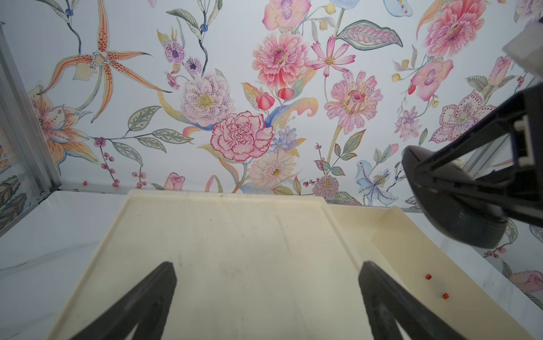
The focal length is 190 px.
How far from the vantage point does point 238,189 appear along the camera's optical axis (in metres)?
0.560

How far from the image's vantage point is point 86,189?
47.3cm

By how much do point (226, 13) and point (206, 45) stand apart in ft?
0.221

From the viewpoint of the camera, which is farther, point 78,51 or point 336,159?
point 336,159

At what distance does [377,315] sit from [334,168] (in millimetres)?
528

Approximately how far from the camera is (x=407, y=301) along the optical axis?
69 millimetres

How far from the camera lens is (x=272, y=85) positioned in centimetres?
44.3

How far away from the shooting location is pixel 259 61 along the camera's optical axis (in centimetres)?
41.4

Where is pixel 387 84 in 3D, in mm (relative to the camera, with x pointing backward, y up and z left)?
(-483, 193, -300)

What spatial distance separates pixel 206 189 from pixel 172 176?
9.6cm

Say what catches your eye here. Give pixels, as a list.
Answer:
- held mouse [452, 203]
- open cream drawer [381, 226]

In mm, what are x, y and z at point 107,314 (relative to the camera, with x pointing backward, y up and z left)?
(-63, -46, 53)

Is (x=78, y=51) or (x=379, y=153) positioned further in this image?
(x=379, y=153)

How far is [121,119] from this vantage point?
0.426 metres

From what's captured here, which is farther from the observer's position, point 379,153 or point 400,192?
point 400,192

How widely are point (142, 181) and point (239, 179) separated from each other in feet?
0.837

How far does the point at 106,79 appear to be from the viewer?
386mm

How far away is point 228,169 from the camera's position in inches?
20.65
